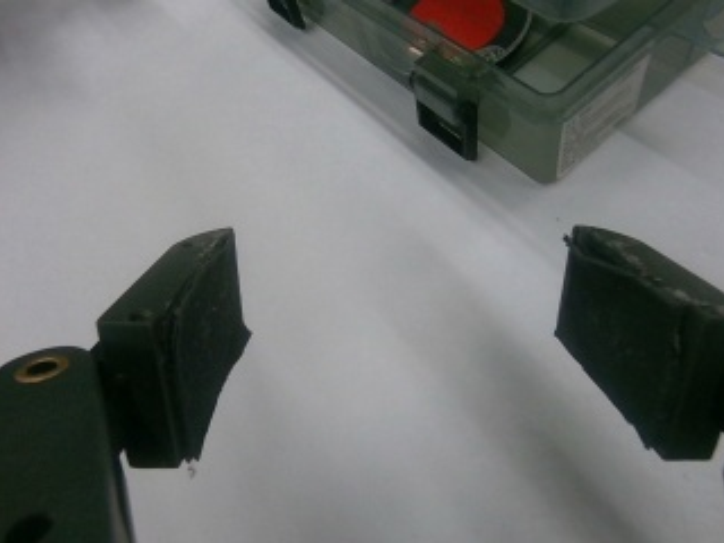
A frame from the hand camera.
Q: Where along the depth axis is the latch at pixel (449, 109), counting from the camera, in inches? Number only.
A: 6.1
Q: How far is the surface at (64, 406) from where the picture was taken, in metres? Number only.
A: 0.062
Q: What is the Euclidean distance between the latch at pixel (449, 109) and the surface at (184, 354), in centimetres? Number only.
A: 11.6
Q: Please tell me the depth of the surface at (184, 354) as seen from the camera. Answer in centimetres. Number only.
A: 7.4
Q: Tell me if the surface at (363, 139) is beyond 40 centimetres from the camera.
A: no
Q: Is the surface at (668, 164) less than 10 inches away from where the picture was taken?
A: yes
